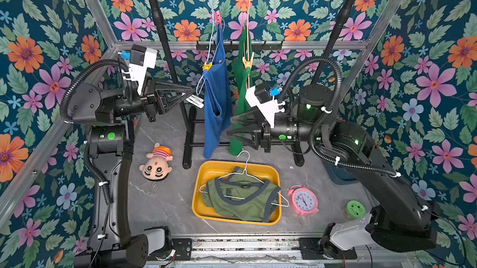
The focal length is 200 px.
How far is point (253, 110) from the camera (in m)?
0.468
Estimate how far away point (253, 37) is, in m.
0.936
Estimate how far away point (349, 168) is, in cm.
39.2
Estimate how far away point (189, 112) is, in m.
1.166
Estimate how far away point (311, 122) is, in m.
0.389
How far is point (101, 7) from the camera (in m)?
0.831
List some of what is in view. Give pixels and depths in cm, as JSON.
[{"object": "green tape roll", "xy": [357, 210], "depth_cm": 79.5}, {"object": "pink clothespin on blue top", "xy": [218, 14], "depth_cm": 85.6}, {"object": "yellow clothespin", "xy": [206, 66], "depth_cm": 58.8}]
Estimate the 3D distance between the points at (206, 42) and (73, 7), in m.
0.507
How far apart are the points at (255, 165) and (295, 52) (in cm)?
59.5
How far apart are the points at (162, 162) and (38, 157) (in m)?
0.425
